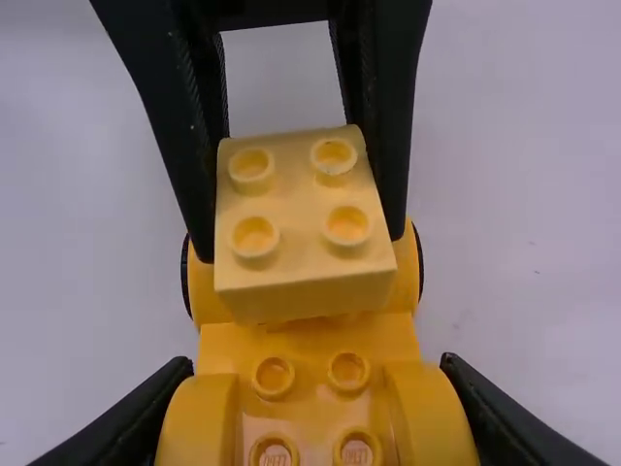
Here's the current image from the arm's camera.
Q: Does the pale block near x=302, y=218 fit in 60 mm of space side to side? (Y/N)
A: Y
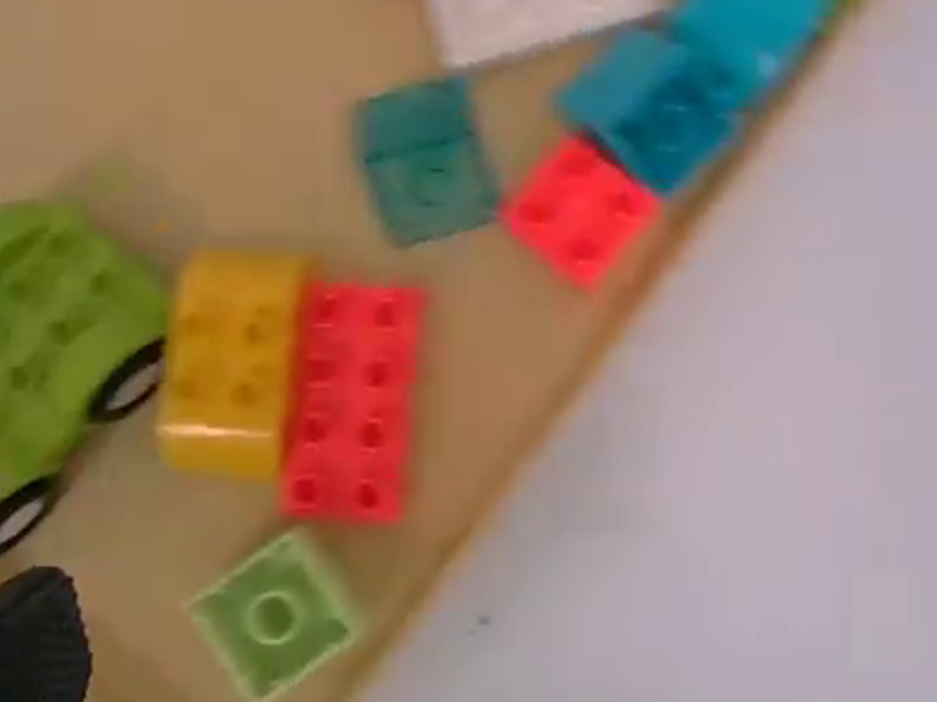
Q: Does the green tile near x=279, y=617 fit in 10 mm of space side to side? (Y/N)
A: N
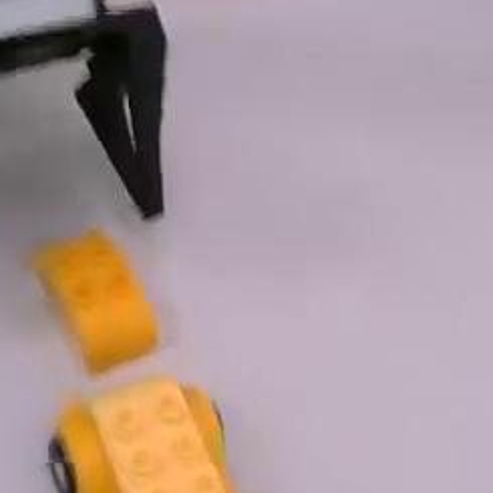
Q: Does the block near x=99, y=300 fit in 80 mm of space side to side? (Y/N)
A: Y
